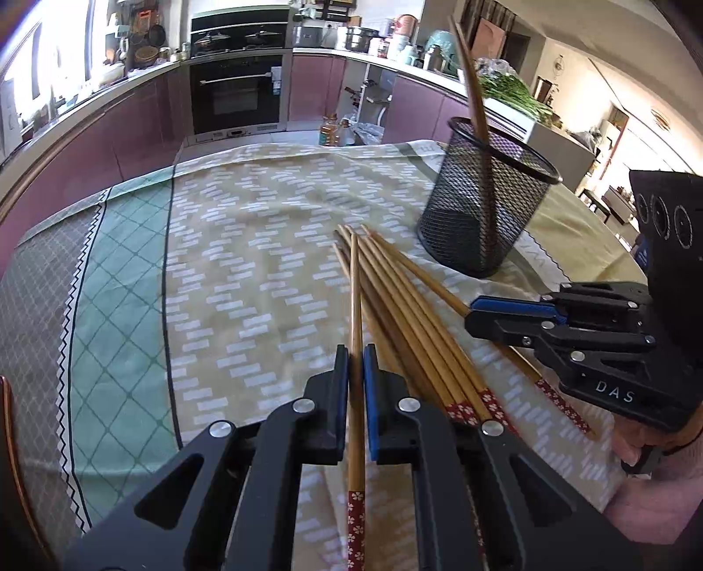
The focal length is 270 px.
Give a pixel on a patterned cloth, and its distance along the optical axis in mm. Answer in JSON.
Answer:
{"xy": [246, 264], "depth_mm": 167}

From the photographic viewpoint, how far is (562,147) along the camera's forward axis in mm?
632

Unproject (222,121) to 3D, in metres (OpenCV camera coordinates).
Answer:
(-1.090, -1.349, 1.743)

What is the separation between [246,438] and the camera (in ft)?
0.226

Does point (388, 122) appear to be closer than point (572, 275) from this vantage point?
No

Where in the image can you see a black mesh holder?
[483,198]

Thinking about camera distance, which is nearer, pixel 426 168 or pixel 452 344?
pixel 452 344

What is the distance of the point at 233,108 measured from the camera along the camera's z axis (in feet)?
5.569

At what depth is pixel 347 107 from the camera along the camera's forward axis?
169.2 centimetres

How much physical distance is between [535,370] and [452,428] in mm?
114

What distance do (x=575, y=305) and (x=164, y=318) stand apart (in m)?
0.243

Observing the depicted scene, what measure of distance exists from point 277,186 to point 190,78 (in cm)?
216.9

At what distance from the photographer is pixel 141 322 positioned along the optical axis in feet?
0.410

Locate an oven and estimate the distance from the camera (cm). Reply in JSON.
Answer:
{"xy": [240, 92], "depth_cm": 161.2}

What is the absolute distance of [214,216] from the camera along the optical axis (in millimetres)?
188

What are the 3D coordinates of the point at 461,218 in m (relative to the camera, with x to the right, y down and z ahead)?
(0.072, -0.044, 0.169)

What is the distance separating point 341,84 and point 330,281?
215.0cm

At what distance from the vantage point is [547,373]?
0.147 metres

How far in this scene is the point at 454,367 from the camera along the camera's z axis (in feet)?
0.452
